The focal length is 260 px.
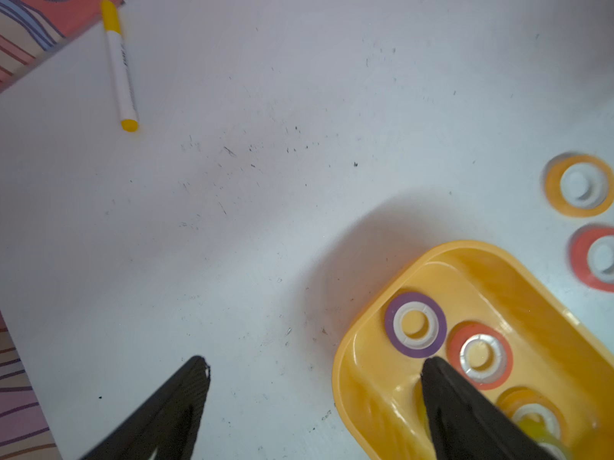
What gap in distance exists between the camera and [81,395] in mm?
279

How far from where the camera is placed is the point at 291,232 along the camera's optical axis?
0.261m

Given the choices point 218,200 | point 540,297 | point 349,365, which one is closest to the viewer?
point 540,297

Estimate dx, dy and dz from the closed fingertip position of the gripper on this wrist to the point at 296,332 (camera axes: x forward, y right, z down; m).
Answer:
(0.160, -0.012, 0.046)

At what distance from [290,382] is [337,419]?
2.16 inches

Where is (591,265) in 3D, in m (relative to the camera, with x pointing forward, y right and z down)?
(0.225, 0.255, 0.030)

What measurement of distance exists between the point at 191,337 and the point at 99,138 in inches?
9.04

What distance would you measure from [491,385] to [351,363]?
0.123 metres

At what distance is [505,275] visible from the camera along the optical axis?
0.650 feet

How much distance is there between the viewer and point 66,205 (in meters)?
0.292

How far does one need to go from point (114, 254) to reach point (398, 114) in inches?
12.91

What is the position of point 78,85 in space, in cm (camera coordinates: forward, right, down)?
(29.8, -26.1, -15.5)

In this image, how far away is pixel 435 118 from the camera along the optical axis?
9.82 inches

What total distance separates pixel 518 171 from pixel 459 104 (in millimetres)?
82

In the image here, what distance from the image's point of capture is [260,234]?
0.265 m

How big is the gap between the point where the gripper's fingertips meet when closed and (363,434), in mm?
129

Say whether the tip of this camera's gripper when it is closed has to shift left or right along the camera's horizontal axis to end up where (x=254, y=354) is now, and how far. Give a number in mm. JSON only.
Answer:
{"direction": "left", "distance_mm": 54}

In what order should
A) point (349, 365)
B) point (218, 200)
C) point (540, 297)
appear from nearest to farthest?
1. point (540, 297)
2. point (349, 365)
3. point (218, 200)

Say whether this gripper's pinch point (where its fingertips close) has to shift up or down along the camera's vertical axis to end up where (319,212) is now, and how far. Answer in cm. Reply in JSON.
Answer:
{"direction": "up", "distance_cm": 6.5}

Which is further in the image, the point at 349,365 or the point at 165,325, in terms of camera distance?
the point at 165,325

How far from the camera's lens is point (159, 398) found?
7.4 cm

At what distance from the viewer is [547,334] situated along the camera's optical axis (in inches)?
8.08

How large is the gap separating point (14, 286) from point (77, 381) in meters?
0.124

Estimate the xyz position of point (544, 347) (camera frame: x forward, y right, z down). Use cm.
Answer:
(22.3, 20.9, 9.7)

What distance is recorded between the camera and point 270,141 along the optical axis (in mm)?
268

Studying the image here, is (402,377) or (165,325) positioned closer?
(402,377)

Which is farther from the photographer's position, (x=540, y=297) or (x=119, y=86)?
(x=119, y=86)
